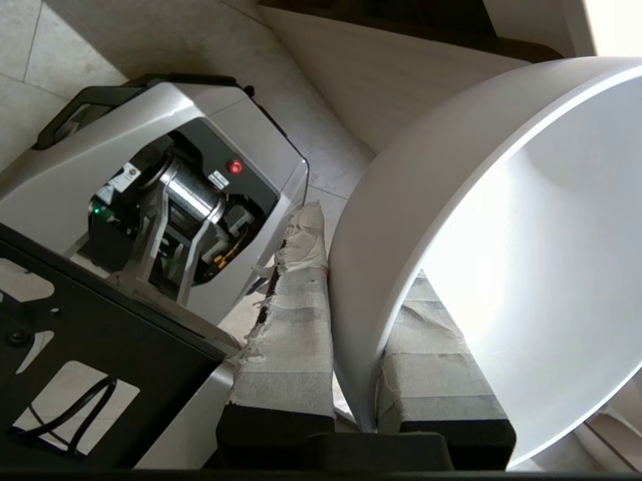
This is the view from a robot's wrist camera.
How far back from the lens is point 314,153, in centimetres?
122.3 centimetres.
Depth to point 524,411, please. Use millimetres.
145 millimetres.
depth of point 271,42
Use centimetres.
104.9 centimetres.
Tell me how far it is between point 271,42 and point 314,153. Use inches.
12.1 inches.
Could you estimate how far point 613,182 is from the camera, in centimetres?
13.2 centimetres.
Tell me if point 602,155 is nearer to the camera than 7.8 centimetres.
Nope.
